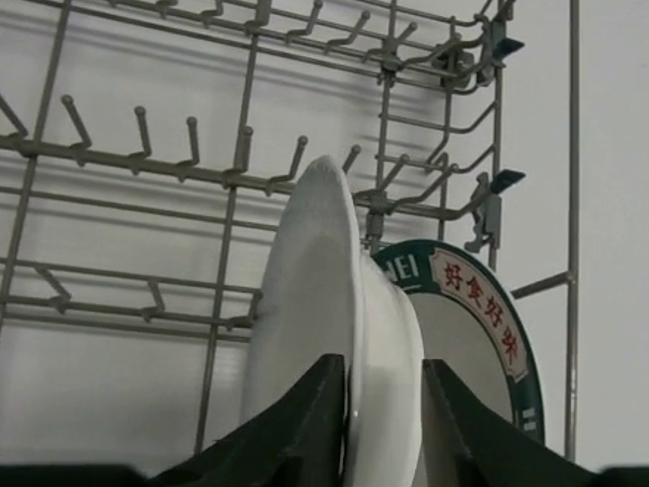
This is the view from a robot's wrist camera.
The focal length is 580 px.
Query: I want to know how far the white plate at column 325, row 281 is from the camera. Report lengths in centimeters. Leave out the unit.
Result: 21.8
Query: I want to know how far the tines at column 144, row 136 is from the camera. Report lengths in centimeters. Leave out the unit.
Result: 34.9
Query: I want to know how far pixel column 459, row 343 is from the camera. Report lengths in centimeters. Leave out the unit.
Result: 24.6
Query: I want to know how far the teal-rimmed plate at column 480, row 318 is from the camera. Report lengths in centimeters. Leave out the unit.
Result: 23.6
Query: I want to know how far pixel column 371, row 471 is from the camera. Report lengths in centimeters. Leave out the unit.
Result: 14.3
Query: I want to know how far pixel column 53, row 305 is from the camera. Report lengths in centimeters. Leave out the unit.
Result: 33.8
